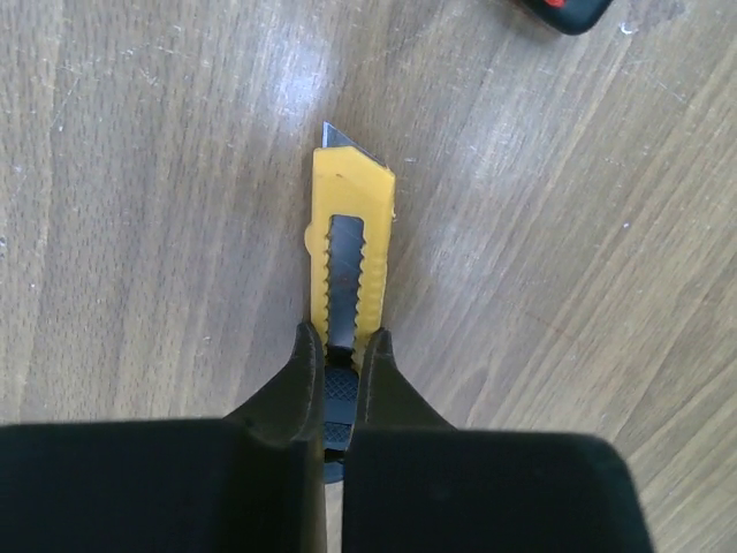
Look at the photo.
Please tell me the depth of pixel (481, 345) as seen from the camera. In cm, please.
Approximately 15.6 cm.
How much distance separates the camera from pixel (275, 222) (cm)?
The depth is 13.5 cm.
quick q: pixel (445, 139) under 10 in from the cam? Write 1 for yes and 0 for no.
1
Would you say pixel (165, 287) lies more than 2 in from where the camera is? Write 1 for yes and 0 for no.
1
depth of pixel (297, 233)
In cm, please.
Around 13.7 cm.
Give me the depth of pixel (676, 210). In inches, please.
Estimated at 5.3 in.
